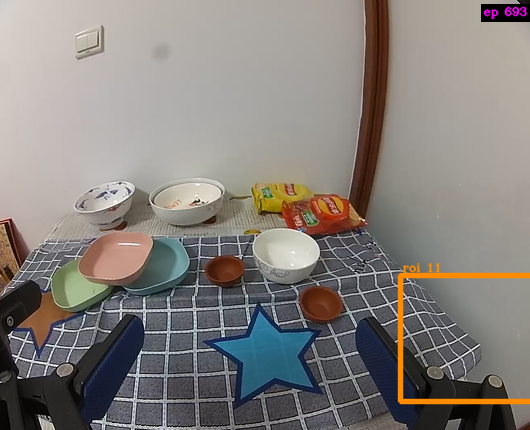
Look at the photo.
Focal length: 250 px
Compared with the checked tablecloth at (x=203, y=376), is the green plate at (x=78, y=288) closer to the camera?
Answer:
no
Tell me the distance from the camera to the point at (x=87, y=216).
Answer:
0.513 m
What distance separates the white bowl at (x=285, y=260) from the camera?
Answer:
0.485 m
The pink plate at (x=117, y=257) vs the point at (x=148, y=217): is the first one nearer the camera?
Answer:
yes
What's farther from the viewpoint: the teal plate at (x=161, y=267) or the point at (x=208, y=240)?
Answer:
the point at (x=208, y=240)
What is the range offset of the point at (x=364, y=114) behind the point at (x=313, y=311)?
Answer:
0.322 m
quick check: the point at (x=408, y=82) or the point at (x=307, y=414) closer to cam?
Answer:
the point at (x=307, y=414)
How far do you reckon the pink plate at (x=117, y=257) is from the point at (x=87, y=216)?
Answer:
0.186 m
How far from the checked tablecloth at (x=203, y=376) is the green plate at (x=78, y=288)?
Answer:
0.320 m
